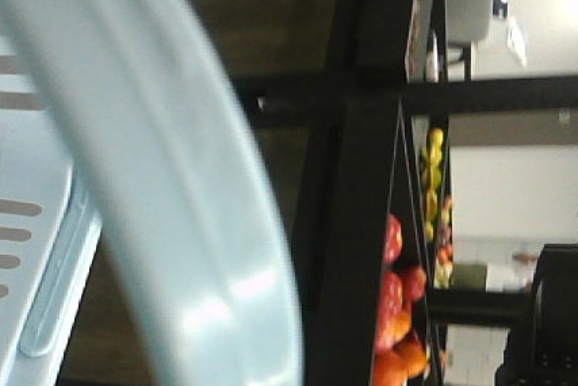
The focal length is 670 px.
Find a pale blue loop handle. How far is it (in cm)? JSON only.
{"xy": [122, 64], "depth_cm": 6.1}
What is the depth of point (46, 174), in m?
0.307
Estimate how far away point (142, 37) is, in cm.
6.2
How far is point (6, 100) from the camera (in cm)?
30.4
